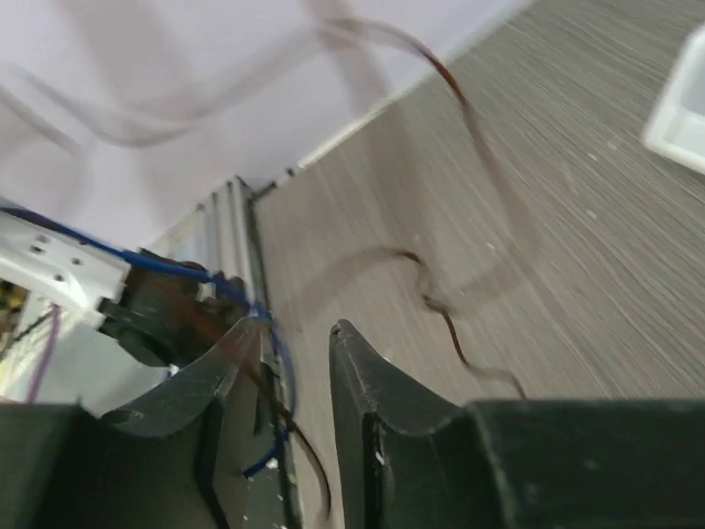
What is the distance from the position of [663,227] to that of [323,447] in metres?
0.284

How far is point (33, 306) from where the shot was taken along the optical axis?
0.893 metres

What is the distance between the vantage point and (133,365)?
1.898 feet

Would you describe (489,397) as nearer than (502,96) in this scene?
Yes

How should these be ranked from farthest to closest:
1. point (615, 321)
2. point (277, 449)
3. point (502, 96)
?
1. point (502, 96)
2. point (277, 449)
3. point (615, 321)

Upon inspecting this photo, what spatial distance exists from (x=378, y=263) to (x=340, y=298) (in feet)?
0.156

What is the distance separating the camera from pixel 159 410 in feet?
0.238

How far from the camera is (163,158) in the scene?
652 millimetres

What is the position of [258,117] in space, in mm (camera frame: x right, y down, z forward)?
(-131, -204, 652)

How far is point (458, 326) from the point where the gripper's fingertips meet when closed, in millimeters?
243

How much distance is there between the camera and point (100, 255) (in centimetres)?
37.0

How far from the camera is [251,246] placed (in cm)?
58.5

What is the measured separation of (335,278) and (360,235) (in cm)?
5.2

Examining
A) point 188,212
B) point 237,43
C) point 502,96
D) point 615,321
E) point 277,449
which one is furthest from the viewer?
point 188,212

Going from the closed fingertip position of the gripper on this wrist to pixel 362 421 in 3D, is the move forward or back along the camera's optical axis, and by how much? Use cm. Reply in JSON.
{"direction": "back", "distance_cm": 7.7}

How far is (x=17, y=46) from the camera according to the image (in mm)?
512

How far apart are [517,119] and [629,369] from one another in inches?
9.96

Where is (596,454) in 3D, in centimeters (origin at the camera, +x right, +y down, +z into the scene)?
(1.6, 1.3, 3.4)

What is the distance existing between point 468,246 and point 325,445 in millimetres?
199

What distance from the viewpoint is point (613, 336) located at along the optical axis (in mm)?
309

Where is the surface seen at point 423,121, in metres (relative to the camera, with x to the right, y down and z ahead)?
(0.076, -0.155, 0.531)

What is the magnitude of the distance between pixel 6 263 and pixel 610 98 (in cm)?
49.4

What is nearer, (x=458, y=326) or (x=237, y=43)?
(x=458, y=326)

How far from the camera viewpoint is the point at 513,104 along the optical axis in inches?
18.48

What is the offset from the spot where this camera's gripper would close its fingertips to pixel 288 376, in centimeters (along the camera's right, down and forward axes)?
(-4.1, 8.3, 28.6)

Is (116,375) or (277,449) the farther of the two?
(116,375)

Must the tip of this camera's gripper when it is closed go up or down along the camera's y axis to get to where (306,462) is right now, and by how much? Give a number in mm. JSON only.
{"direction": "down", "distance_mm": 137}
